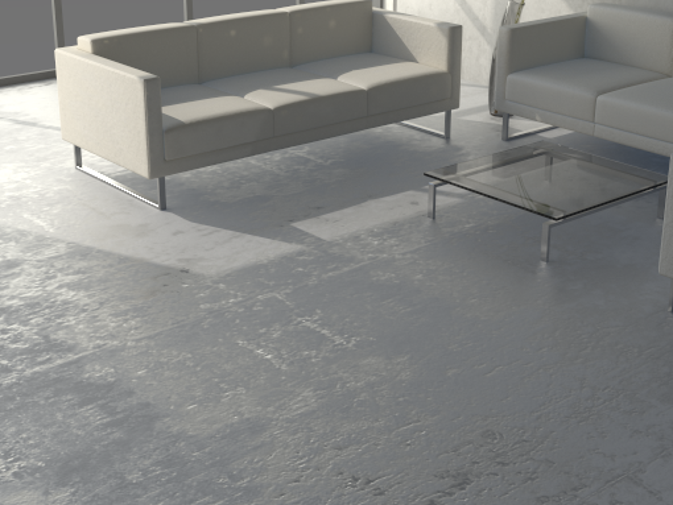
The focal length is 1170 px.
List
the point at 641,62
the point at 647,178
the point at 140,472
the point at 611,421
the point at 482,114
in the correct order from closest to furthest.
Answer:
the point at 140,472, the point at 611,421, the point at 647,178, the point at 641,62, the point at 482,114

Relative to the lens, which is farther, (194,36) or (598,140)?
(598,140)

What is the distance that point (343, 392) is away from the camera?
3575 mm

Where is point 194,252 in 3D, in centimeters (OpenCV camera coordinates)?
(-56, 0, 463)

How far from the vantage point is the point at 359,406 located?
3.49 m

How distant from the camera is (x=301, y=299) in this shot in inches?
166

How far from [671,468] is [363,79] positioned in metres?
3.04

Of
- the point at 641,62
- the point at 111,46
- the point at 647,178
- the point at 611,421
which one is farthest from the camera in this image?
the point at 641,62

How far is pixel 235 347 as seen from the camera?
152 inches

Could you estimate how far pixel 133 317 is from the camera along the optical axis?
407 cm

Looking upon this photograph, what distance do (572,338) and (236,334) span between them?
3.68 feet

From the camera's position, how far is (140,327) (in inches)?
157

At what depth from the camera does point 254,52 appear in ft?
19.2

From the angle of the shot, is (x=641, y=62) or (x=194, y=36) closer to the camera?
(x=194, y=36)

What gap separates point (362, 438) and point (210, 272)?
4.35 feet

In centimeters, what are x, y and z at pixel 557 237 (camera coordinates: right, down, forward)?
(90, -6, 478)

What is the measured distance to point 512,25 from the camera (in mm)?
5923

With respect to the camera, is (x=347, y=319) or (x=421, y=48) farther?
(x=421, y=48)

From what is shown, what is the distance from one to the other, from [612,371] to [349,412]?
87cm

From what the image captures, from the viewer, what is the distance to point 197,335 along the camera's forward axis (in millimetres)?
3938

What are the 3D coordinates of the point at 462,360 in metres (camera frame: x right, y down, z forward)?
(0.40, 0.35, 3.77)

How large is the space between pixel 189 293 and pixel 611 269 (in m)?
1.60

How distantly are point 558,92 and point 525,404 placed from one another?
101 inches
